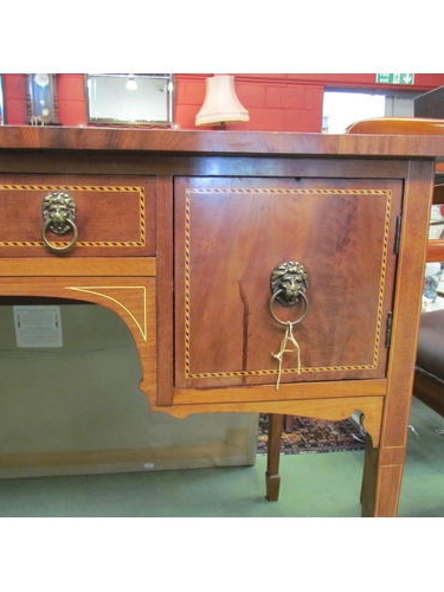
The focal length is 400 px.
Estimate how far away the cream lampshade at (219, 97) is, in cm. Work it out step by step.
Edge pixels: (195, 116), (249, 116)
True size ≈ 25.5 cm
Apparent size = 249 - 195 = 54 px
Depth = focal length · true size / apparent size = 400 · 25.5 / 54 = 188.9 cm
